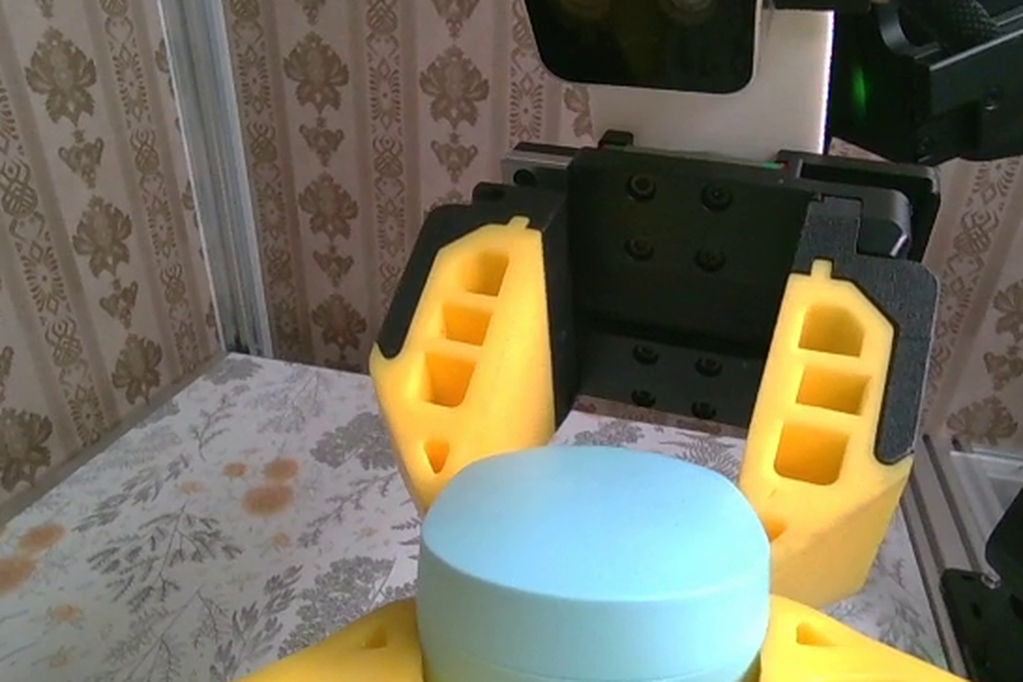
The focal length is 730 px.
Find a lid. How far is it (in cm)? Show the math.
Pixel: (579, 563)
Edge pixels: (420, 563), (769, 563)
Span in the image = 769 - 420 = 349 px
True span ≈ 3.5 cm
Depth = focal length · true span / span in the image = 730 · 3.5 / 349 = 7.3 cm
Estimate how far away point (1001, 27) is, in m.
0.197
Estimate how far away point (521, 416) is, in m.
0.147
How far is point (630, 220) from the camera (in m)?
0.159
